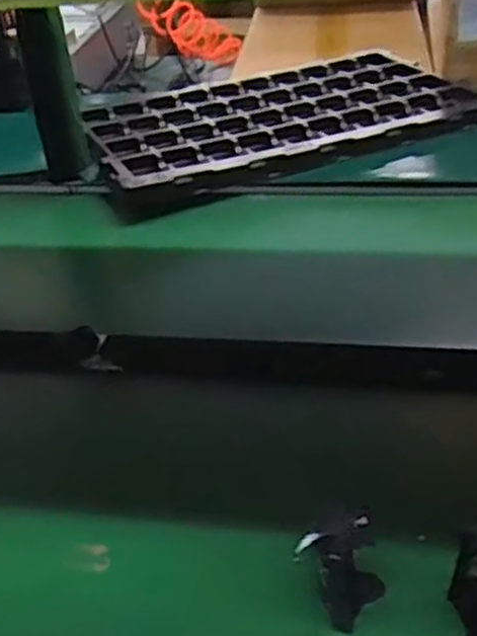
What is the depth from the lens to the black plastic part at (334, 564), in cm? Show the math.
Opposite edges: (302, 535), (353, 631)
Real span across the view ~ 6.8 cm
Span in pixels = sqrt((353 - 302)**2 + (631 - 535)**2) = 109 px
Focal length ~ 780 px
Distance = focal length * real span / span in pixels = 780 * 6.8 / 109 = 48.7 cm
